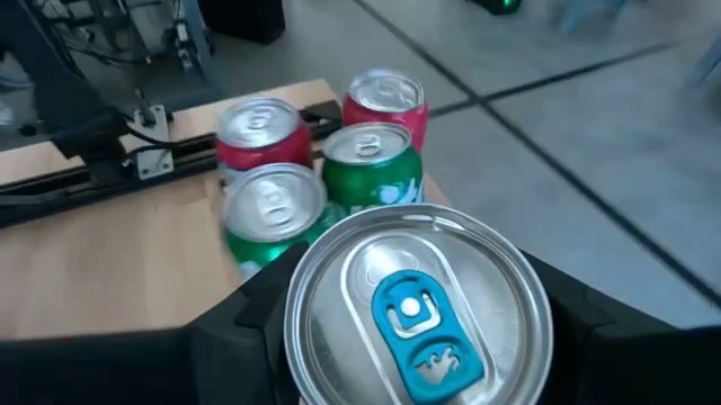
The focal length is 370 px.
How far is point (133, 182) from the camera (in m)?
0.55
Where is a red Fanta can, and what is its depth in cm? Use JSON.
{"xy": [384, 99], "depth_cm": 25.8}
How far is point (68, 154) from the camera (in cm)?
47.2
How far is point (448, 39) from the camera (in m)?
2.60
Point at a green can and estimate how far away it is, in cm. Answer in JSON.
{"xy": [278, 213], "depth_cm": 18.2}
